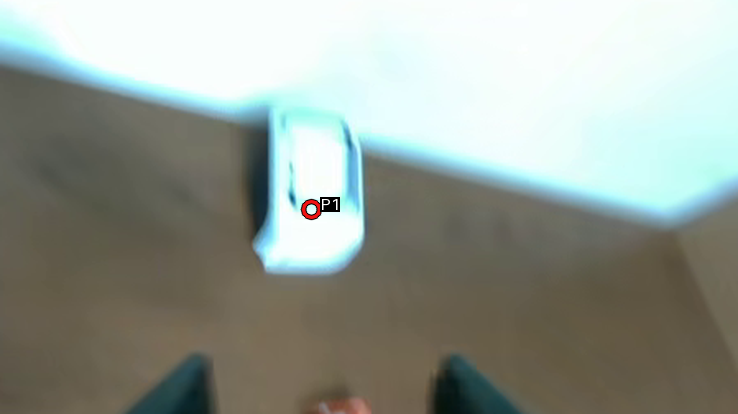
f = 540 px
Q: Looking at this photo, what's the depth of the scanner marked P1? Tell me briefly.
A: Roughly 45.8 cm.
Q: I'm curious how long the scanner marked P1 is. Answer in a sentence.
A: I'd guess 15.2 cm.
